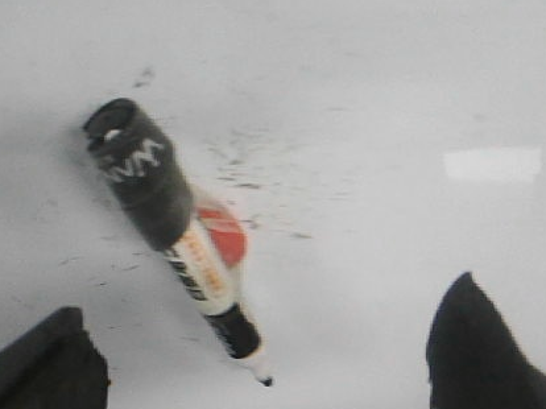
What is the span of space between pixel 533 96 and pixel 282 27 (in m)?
0.08

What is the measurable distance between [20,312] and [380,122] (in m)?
0.16

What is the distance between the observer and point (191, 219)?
7.70 inches

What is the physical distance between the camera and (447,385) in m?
0.11

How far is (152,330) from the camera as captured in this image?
265 mm

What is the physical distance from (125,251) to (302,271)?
6.6cm

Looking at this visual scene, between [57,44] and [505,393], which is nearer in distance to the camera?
[505,393]

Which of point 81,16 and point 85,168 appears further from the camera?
point 85,168

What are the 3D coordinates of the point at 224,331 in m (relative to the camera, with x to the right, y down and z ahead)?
(-0.017, 0.045, 0.227)

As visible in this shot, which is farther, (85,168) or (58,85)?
(85,168)

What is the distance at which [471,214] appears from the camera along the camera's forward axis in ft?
0.75

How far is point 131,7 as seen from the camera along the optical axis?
170 mm

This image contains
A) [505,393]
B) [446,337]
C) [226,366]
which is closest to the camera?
[505,393]

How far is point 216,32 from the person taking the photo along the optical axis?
17.6 centimetres

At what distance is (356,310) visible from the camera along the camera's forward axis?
0.26 metres

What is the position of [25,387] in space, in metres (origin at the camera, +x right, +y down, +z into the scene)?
(-0.033, 0.025, 0.088)

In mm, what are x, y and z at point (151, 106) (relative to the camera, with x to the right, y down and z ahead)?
(-36, -29, 192)

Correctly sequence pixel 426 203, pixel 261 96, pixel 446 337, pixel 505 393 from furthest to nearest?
1. pixel 426 203
2. pixel 261 96
3. pixel 446 337
4. pixel 505 393

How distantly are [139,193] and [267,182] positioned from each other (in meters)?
0.05

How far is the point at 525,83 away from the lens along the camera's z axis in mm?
192

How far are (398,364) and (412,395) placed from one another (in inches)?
1.07

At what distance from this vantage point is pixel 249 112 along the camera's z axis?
19.5 centimetres

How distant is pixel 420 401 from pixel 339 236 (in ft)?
0.40
